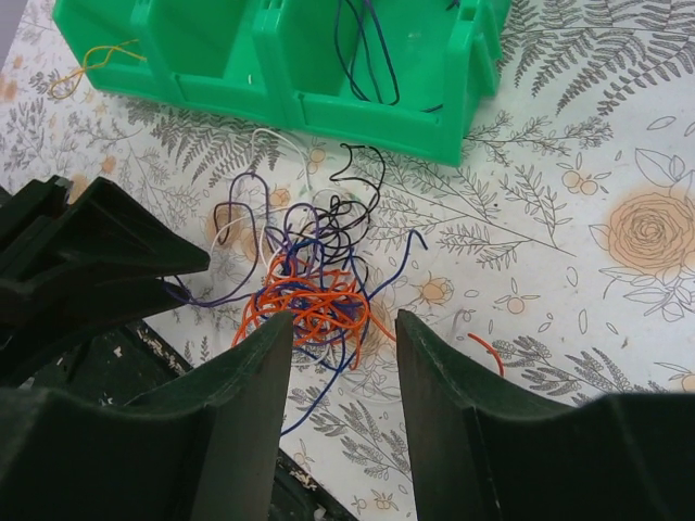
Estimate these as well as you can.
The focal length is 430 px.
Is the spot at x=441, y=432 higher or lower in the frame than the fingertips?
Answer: Lower.
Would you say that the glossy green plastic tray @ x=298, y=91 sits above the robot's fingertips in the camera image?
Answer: Yes.
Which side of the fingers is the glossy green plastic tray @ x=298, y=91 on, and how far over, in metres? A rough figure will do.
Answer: Left by 0.03 m.
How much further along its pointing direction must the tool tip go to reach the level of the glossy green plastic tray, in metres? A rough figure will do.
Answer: 0.17 m.
